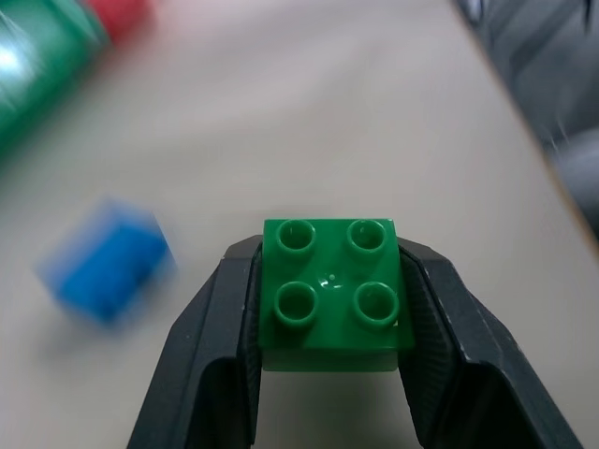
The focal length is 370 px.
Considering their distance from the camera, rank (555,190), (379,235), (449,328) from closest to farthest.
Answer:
(449,328) < (379,235) < (555,190)

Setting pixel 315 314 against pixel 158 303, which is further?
pixel 158 303

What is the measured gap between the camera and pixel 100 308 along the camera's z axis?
0.108 m

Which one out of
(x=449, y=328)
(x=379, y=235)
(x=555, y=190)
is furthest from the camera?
(x=555, y=190)

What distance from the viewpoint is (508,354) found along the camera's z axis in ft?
0.201

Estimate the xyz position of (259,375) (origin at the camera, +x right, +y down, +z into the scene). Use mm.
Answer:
(-8, 31, 77)

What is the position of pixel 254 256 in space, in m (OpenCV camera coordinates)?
(-0.010, 0.007, 0.084)

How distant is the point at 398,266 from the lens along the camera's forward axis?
84 millimetres

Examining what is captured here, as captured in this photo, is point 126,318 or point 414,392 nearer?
point 414,392

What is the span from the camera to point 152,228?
128 millimetres

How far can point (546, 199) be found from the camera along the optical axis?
0.131 m

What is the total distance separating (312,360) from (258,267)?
0.91 inches

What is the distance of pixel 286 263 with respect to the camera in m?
0.086

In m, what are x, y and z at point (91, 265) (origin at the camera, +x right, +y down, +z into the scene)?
(-0.064, 0.012, 0.113)

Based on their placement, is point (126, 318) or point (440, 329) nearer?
point (440, 329)

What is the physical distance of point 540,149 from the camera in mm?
152

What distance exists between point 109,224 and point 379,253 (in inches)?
3.73

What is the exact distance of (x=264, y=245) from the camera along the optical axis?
0.089m

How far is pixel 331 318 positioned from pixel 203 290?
0.027 meters

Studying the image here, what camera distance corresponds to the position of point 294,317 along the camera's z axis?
78 millimetres

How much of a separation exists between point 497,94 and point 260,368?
0.178 m
